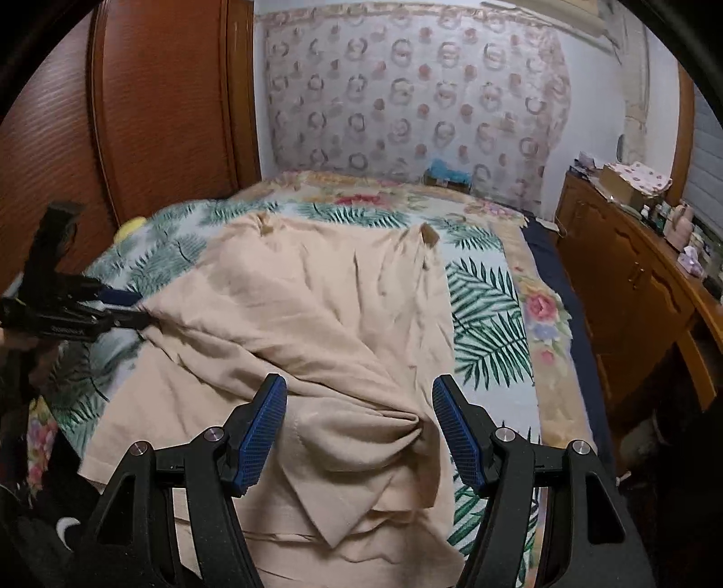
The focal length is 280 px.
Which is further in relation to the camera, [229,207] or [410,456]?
[229,207]

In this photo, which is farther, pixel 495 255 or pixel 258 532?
pixel 495 255

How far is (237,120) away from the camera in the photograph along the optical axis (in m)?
1.148

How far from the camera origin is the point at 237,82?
3.288 feet

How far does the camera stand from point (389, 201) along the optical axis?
3.965 feet

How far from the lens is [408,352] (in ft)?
0.717

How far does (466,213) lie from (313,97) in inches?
60.61

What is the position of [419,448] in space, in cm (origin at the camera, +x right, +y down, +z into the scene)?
(3.4, 8.4, 15.2)

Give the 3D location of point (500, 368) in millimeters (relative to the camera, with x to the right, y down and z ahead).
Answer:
(122, 53, 224)

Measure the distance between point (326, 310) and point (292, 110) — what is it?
89.86 inches

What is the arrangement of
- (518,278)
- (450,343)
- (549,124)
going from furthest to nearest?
(549,124), (518,278), (450,343)

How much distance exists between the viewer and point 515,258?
90.7cm

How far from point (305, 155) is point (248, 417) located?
236.9 cm

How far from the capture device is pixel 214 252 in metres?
0.281

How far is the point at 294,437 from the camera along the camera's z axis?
0.130 meters

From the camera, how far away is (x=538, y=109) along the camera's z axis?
4.146ft

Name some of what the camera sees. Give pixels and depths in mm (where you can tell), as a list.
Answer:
- curtain (407,113): 1634 mm
- long wooden sideboard (633,290)
- slatted wooden wardrobe door (158,104)

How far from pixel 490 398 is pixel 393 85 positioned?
6.840ft
